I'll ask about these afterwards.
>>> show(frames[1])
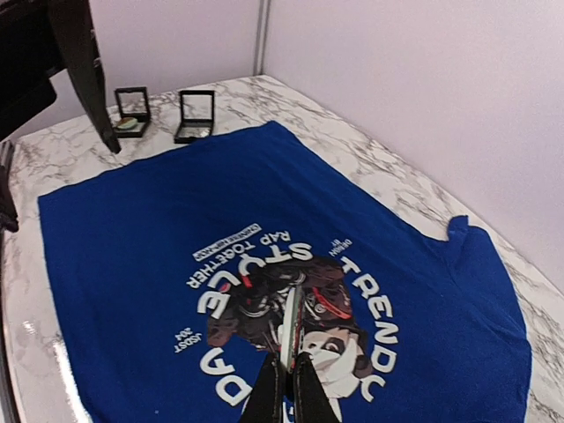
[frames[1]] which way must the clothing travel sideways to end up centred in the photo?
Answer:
Right.
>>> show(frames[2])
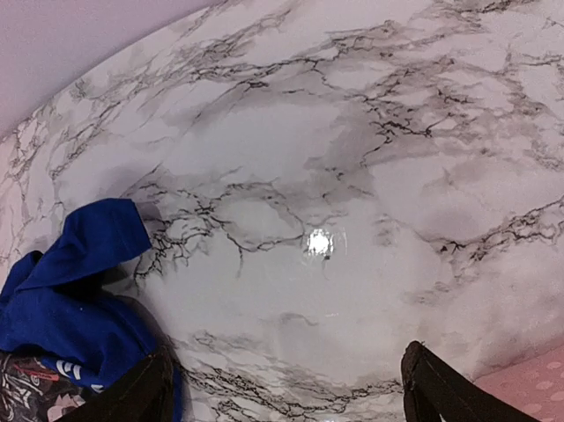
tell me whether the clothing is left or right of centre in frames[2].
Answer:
Left.
